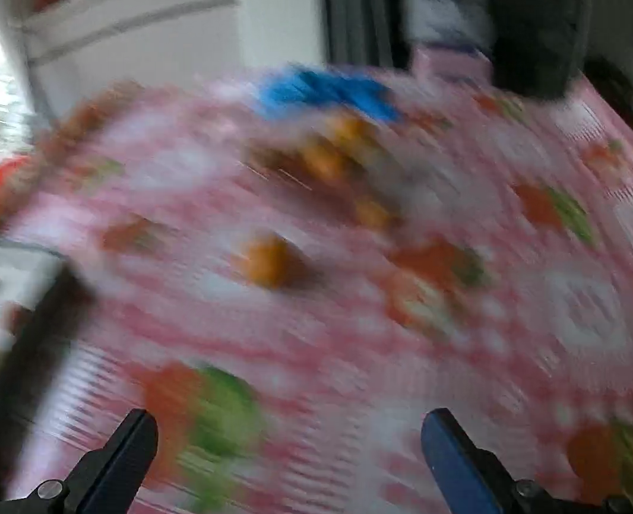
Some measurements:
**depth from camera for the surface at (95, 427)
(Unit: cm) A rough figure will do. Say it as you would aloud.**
fifteen centimetres

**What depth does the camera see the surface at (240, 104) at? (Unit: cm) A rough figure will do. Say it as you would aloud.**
forty-two centimetres

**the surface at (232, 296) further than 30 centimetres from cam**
no

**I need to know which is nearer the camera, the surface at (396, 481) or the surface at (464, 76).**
the surface at (396, 481)

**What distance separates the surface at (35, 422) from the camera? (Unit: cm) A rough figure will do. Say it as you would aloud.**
fifteen centimetres

